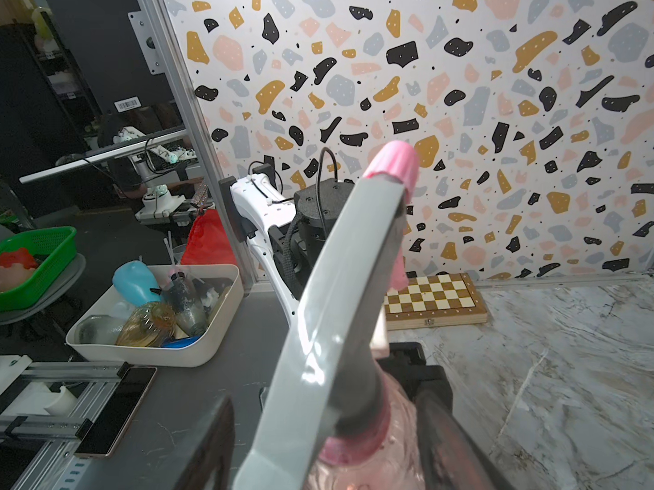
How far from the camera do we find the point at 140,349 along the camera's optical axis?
633 mm

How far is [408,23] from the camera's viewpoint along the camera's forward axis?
1.745 feet

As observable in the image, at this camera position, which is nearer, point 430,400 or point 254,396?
point 430,400

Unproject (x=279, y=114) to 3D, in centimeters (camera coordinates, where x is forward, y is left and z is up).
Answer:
(63.0, 10.0, 26.0)

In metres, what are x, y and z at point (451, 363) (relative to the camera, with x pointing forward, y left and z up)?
(0.584, -0.239, -0.213)

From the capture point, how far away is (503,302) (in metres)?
0.678

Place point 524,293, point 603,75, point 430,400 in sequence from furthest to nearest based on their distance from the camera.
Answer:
point 524,293, point 603,75, point 430,400

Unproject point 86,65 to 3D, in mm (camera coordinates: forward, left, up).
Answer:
(635, 519, 362)

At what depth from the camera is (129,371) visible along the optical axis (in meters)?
0.670

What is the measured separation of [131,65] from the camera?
26.18 inches

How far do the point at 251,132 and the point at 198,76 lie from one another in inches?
5.50

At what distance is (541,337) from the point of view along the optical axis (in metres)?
0.598

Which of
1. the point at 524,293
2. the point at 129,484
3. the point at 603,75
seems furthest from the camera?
the point at 524,293

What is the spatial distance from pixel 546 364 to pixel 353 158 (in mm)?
531

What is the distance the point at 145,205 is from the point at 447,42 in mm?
1243

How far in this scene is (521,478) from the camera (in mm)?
435

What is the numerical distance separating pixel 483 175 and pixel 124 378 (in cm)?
88.9

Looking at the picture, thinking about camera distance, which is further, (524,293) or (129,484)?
(524,293)

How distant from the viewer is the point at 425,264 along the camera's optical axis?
80.0 cm

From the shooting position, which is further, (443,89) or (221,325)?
(221,325)

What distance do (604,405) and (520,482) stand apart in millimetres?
197

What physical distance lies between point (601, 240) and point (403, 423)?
0.841 metres

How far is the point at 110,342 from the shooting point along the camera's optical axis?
2.282 feet
